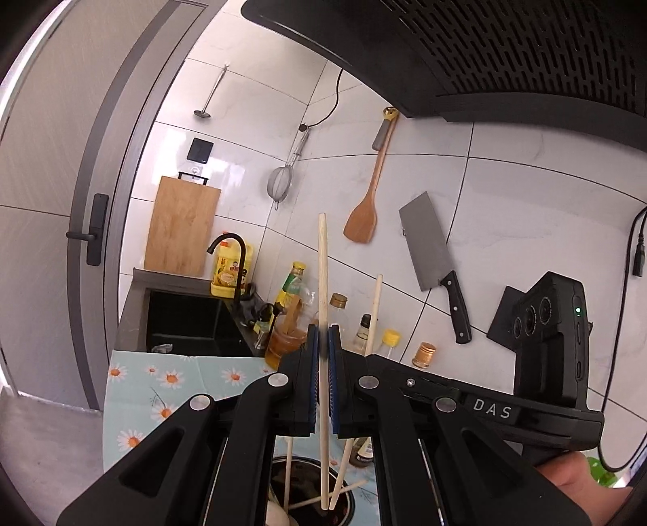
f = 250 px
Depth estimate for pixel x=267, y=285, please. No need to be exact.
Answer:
approx. 97 cm
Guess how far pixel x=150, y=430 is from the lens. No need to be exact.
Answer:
approx. 28 cm
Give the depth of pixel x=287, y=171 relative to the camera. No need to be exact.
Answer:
approx. 89 cm
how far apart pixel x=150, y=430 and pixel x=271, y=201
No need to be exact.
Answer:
approx. 95 cm
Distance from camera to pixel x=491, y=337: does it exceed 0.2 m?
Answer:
yes
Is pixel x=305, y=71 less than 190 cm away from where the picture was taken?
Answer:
yes
